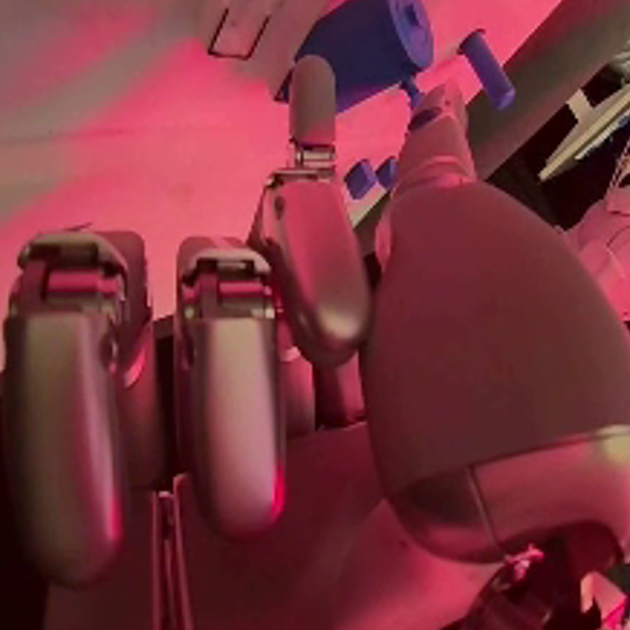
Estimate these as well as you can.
Please give distance of the short blue cylinder at [380, 39] from point [247, 36]. I need it in centimetres. Just the number. 4.9
Order point [359, 169] and the short blue cylinder at [380, 39] by distance to the camera: which is closest? short blue cylinder at [380, 39]
If I'm looking through this camera, how far away is point [273, 47] in centimetres? Just the number. 13.1
What's the range from the camera to point [247, 36] in centimetres? Just the number. 12.2
Check whether point [235, 105] lies at a greater depth than point [180, 13]. yes
